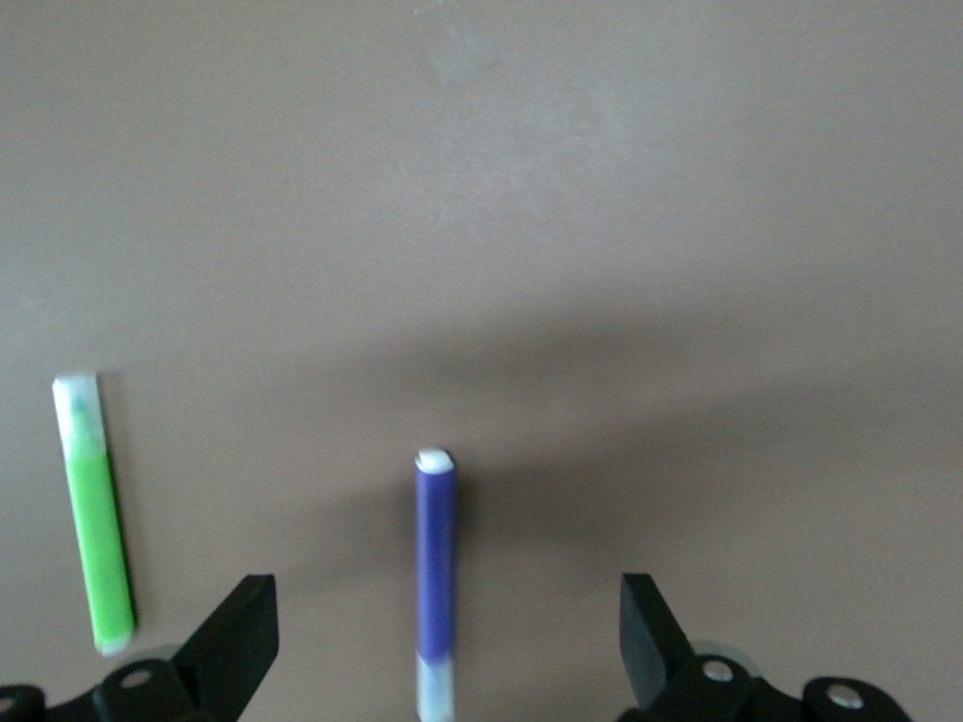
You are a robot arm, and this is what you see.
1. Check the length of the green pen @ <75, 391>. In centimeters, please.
13.5 centimeters
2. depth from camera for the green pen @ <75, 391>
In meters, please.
0.256 meters
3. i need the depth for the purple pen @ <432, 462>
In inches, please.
9.7 inches
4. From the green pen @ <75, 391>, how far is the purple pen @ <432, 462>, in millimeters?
162 millimeters
